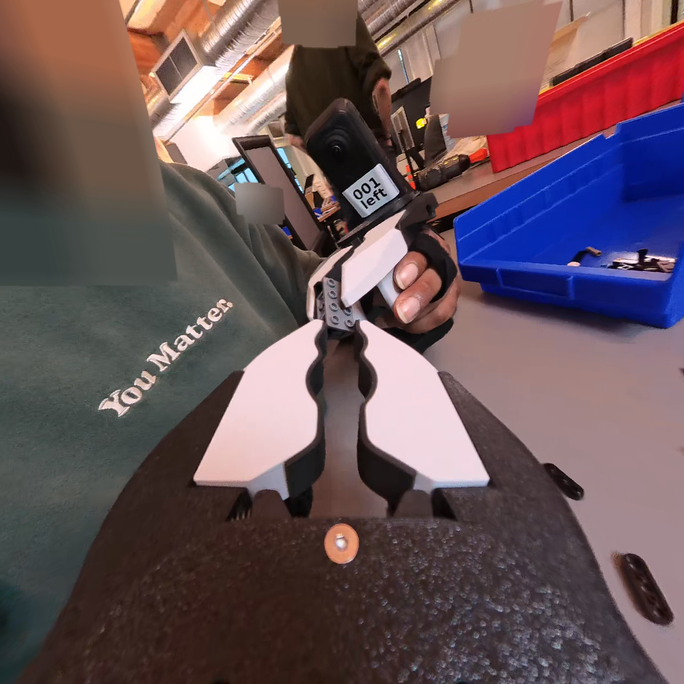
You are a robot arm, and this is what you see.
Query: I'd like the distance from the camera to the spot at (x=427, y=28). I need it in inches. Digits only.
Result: 194.2
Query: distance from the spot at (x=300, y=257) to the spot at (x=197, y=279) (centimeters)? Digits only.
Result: 19.7
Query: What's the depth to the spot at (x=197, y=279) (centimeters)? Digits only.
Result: 26.1
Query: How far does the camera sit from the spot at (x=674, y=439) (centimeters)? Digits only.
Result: 16.1
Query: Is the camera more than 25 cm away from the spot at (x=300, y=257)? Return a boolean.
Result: true
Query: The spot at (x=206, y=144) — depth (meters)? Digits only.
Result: 4.344
